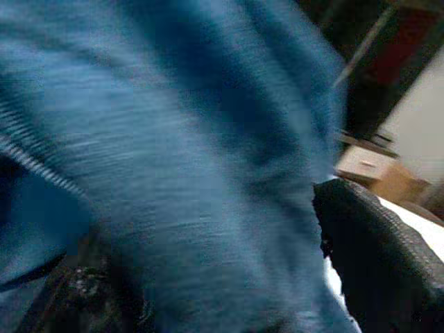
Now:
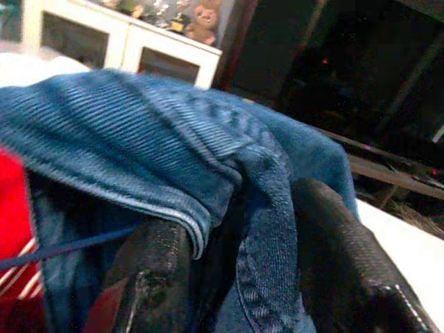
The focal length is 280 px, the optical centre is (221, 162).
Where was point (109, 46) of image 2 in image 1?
out of view
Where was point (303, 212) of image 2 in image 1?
on the gripper
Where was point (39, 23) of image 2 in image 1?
out of view
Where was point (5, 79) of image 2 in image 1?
out of view
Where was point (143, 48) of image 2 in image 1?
out of view
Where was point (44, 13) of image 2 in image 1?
out of view
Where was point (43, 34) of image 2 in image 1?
out of view
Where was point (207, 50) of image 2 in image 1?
out of view
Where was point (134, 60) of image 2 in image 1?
out of view
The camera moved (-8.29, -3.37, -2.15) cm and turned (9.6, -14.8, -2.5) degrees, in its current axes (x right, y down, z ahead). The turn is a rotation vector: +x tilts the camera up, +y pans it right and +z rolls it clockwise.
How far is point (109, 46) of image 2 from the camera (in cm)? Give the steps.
In image 1: out of view, so can't triangulate
Depth by eye ≈ 108.4 cm
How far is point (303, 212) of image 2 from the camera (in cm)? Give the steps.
In image 1: it moves with the camera, so can't triangulate
Depth by eye ≈ 8.3 cm
